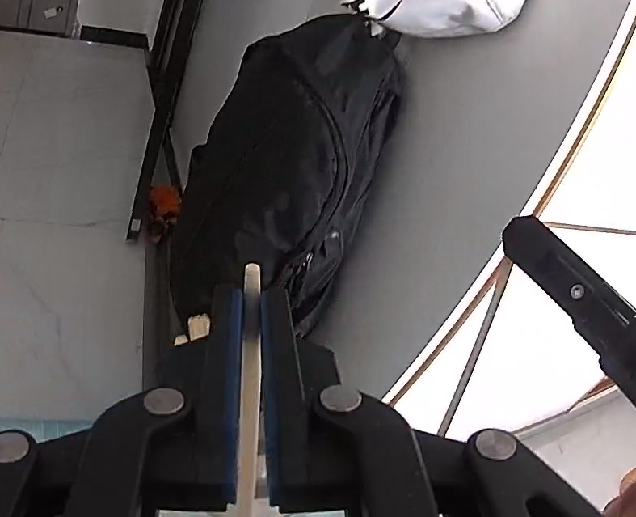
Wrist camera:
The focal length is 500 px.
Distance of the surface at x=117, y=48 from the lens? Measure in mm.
2101 millimeters.

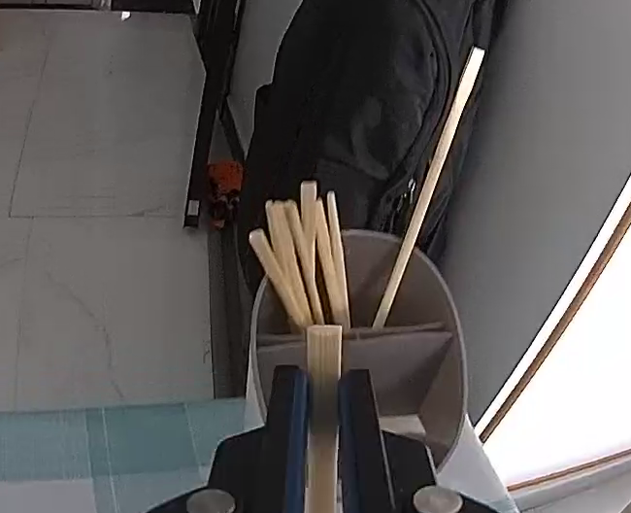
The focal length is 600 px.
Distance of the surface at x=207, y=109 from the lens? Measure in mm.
1064 millimeters.

